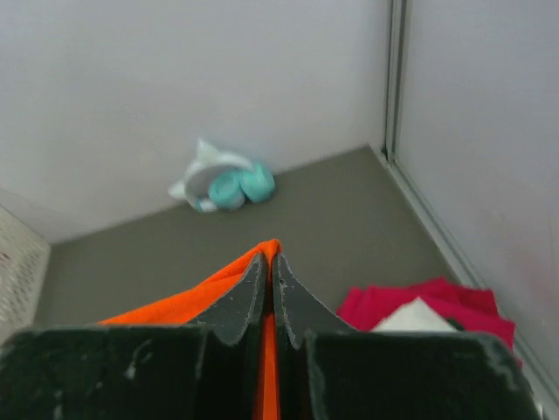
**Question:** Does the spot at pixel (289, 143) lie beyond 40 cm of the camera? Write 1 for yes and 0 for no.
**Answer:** 1

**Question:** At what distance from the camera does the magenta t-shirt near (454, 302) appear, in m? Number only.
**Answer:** 0.519

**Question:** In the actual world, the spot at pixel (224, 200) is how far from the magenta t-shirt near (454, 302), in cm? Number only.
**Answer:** 48.2

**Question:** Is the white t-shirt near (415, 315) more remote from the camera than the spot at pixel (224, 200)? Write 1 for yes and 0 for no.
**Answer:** 0

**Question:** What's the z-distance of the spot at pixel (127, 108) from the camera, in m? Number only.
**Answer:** 0.620

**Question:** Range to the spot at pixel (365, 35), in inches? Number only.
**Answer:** 24.6

